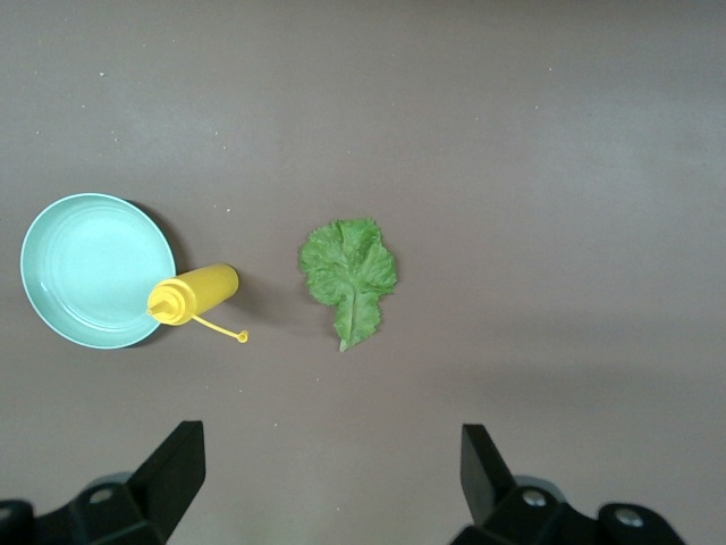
Ignore everything else; how wide is the crinkly green lettuce leaf?
The width across the crinkly green lettuce leaf works out to 112 millimeters.
Depth check: which is nearer the camera, the yellow squeeze bottle or the mint green plate?
Depth-wise, of the yellow squeeze bottle and the mint green plate, the nearer is the yellow squeeze bottle.
I want to know how far the crinkly green lettuce leaf is from the camera.
The crinkly green lettuce leaf is at a depth of 549 millimeters.
